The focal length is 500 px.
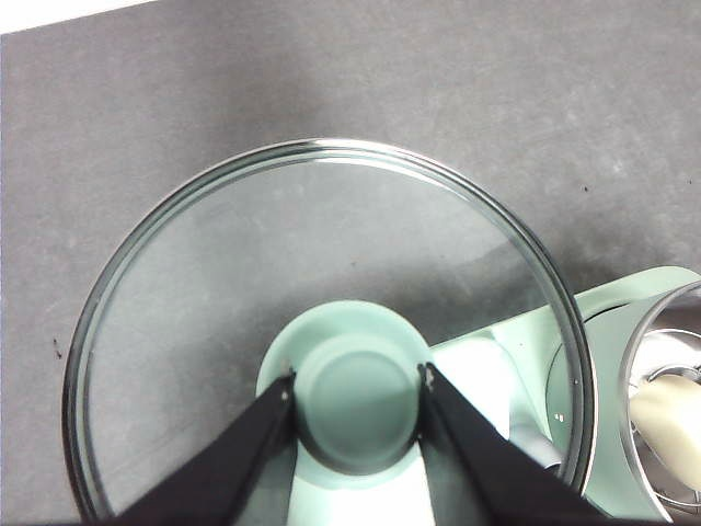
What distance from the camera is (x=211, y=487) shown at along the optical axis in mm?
74

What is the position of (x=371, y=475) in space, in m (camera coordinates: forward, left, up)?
(0.104, -0.003, -0.044)

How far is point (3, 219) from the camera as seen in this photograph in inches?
15.49

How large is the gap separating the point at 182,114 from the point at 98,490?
357 millimetres

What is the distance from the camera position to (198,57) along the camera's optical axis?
44.6cm

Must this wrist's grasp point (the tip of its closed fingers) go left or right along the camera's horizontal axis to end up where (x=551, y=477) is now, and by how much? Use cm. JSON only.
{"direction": "right", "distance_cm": 2.8}

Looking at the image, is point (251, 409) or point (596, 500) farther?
point (596, 500)

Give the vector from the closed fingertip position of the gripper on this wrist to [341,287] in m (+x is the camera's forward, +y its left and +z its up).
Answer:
(0.285, 0.015, 0.010)

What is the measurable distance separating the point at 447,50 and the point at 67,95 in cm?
34.1

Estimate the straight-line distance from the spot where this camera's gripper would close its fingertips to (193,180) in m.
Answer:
0.083

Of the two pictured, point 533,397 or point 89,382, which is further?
point 533,397

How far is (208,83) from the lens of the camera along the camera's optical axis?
0.440 metres

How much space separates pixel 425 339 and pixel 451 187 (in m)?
0.252

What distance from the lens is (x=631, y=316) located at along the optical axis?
297mm

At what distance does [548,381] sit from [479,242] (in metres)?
0.133

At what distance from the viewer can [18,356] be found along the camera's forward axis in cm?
37.0

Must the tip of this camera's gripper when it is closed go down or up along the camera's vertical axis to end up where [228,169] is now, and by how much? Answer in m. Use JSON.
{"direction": "up", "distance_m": 0.060}

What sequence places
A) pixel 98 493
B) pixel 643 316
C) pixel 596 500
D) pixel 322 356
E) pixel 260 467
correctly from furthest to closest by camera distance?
pixel 596 500, pixel 643 316, pixel 98 493, pixel 322 356, pixel 260 467

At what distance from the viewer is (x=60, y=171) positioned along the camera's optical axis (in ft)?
1.336

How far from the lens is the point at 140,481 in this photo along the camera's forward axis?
357 mm

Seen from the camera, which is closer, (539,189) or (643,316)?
(643,316)

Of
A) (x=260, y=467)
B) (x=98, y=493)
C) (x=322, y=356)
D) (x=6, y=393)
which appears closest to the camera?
(x=260, y=467)

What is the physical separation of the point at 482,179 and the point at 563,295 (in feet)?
0.983

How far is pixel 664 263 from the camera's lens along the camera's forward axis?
440mm

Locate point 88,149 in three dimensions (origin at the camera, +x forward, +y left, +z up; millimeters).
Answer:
(414, 224, 94)

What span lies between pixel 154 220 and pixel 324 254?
0.863ft

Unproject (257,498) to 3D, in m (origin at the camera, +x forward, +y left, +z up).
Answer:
(0.086, 0.017, -0.040)
